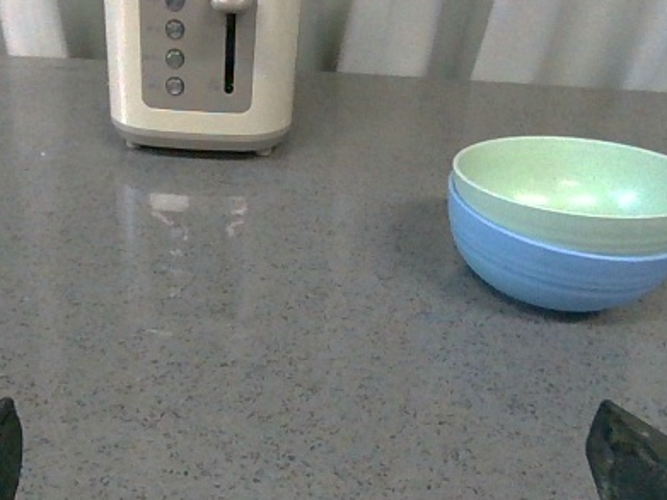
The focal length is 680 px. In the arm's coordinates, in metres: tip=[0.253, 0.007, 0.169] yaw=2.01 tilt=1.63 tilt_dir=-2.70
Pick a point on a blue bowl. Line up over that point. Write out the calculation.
Blue bowl: at (555, 279)
Where the gripper would land: below the picture
Error right in the picture ≈ 0.160 m
Error up in the picture ≈ 0.230 m
Picture right, in the arm's axes = (cos(yaw), sin(yaw)) = (cos(2.01), sin(2.01)) = (-0.425, 0.905)
Picture up, in the arm's axes = (-sin(yaw), cos(yaw)) = (-0.905, -0.425)
Move = error right × picture right + error up × picture up = 0.160 × (-0.425, 0.905) + 0.230 × (-0.905, -0.425) = (-0.276, 0.047) m
Target = tip + move = (0.253, 0.007) + (-0.276, 0.047) = (-0.023, 0.054) m
Distance to move = √((-0.276)² + 0.047²) = 0.280 m
Lined up already (within 0.02 m)? 0.280 ≥ 0.02, so no
